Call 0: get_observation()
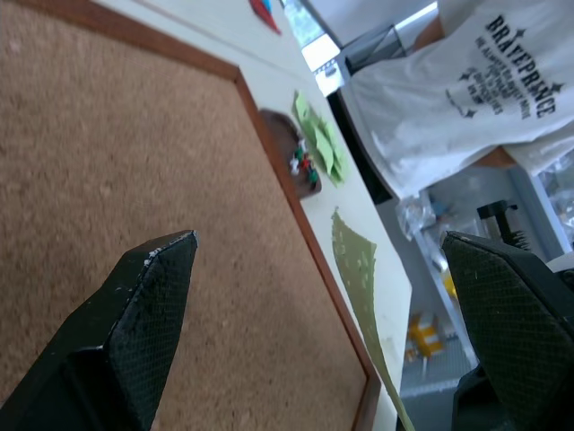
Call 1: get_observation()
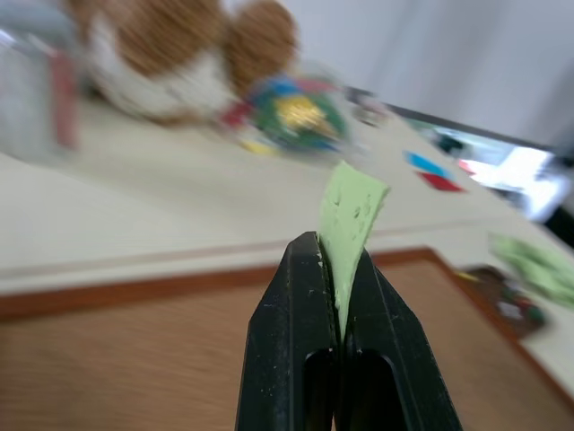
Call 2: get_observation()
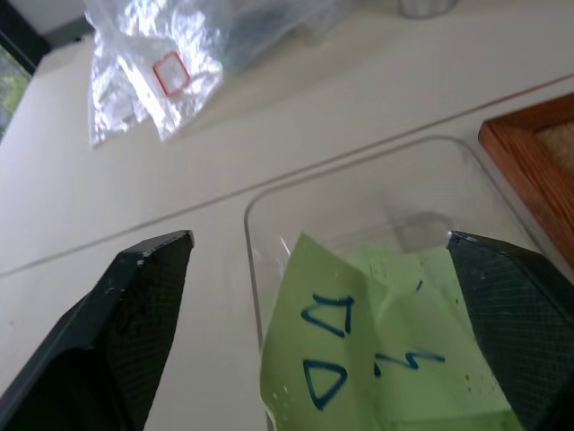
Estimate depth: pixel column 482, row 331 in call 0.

8.3 cm.

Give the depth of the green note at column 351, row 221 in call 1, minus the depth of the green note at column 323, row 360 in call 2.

-5.8 cm.

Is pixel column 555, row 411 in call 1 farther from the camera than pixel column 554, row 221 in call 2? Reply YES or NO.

YES.

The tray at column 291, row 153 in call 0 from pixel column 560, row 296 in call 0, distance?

29.1 cm.

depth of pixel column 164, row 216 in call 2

26.2 cm.

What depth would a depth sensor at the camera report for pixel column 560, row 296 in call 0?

6.4 cm.

